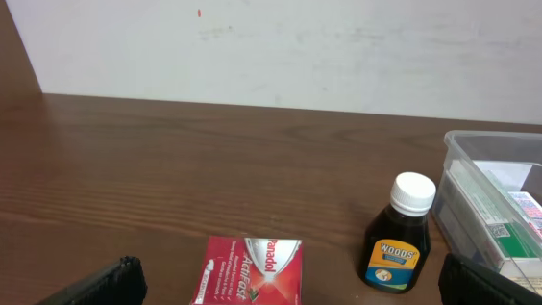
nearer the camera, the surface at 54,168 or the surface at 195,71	the surface at 54,168
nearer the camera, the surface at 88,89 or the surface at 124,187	the surface at 124,187
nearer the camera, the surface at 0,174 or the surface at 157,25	the surface at 0,174
